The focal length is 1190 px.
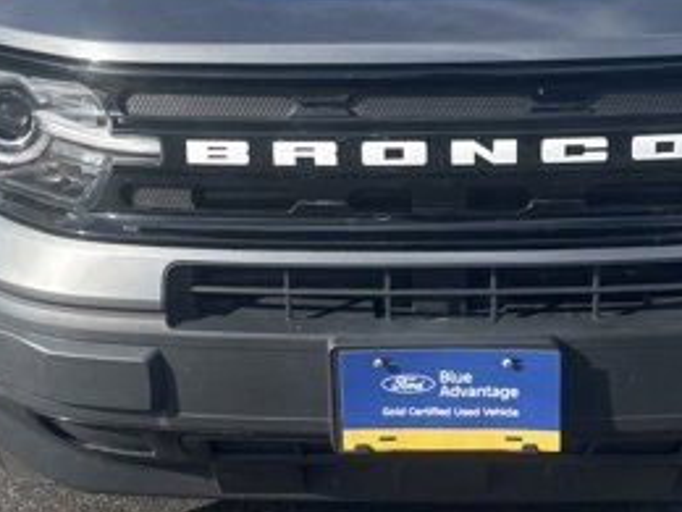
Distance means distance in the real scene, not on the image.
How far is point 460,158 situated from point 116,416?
2.60 ft

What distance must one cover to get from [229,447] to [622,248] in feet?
2.72

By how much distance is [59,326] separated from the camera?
7.27 feet

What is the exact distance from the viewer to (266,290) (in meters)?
2.16

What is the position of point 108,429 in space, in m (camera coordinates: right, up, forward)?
(-0.44, -0.32, 2.31)

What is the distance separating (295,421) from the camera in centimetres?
219

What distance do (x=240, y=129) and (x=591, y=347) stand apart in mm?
732

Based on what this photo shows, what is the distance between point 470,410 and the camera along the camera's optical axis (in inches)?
84.4

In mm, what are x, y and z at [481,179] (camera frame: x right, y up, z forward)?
(250, 136, 2104)

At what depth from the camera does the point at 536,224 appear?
2.12 meters

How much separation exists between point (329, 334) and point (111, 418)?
45cm

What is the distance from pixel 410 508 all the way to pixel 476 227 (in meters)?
1.00

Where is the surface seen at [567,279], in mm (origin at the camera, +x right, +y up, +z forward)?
(404, -41, 2119)

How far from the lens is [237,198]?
2182 mm

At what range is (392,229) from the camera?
6.97ft

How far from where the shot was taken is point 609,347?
2.10 meters

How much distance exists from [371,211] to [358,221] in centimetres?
4

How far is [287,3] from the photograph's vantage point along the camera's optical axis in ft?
7.15
